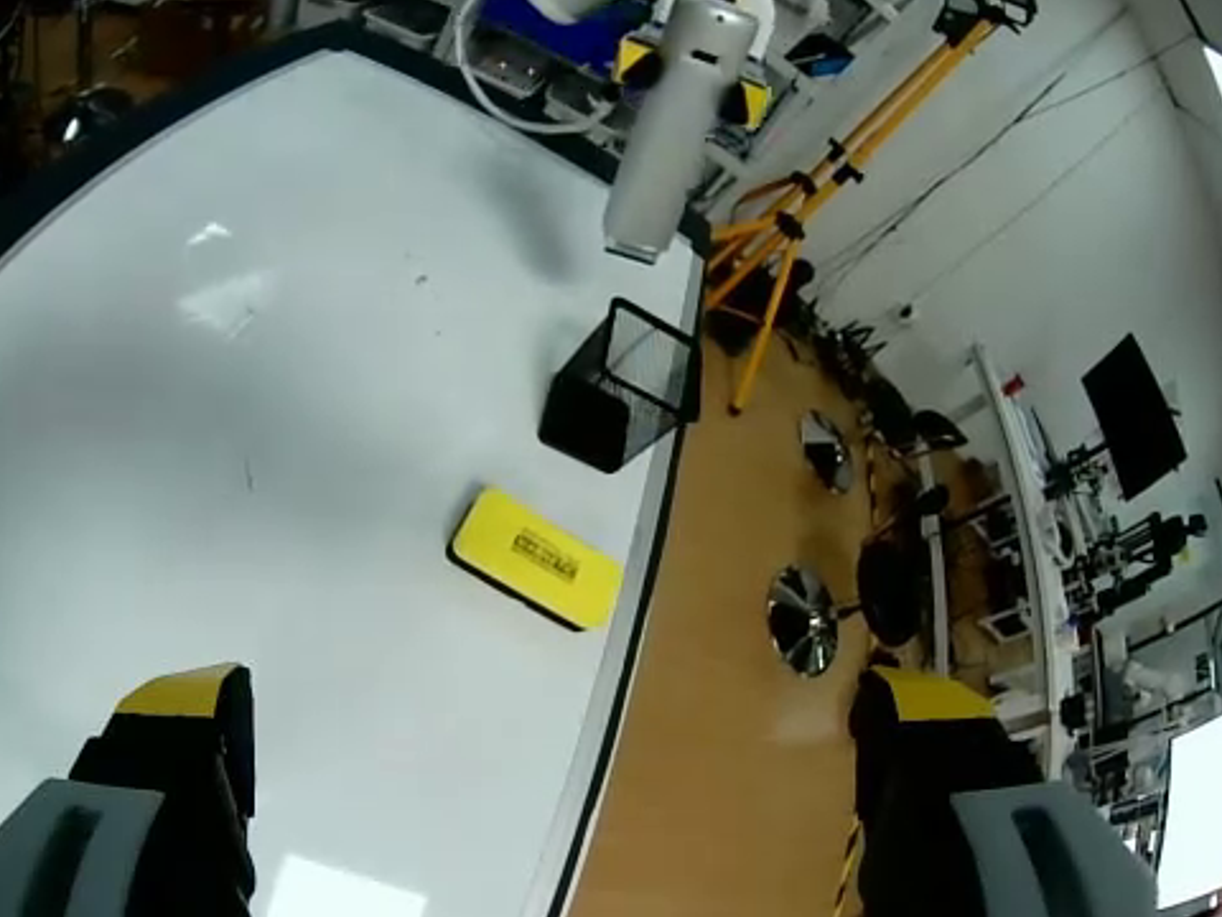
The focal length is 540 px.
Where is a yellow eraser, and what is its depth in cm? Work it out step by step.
Location: (505, 546)
Edge pixels: (464, 518), (612, 607)
Size in pixels = sqrt((612 - 464)^2 + (607 - 518)^2) = 173 px
Real size: about 11.4 cm
Depth = focal length * real size / size in pixels = 540 * 11.4 / 173 = 35.6 cm
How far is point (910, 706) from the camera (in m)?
0.07
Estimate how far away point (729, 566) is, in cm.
150.9
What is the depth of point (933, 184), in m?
1.78
